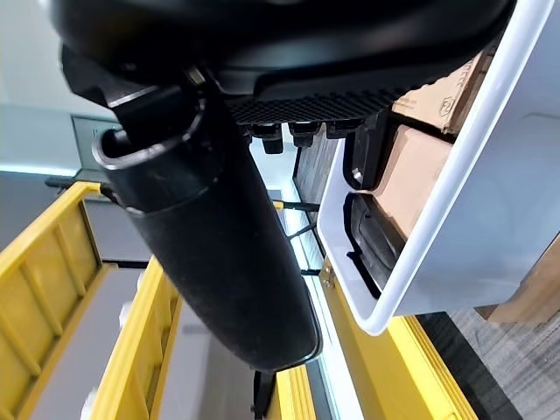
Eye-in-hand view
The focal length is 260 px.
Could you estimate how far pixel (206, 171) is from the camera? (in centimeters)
4.8

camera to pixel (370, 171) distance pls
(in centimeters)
63.0

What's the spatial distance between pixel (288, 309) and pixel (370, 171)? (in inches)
24.3

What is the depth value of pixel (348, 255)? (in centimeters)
69.7

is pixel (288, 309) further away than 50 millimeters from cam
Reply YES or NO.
YES

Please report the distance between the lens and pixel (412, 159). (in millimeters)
560

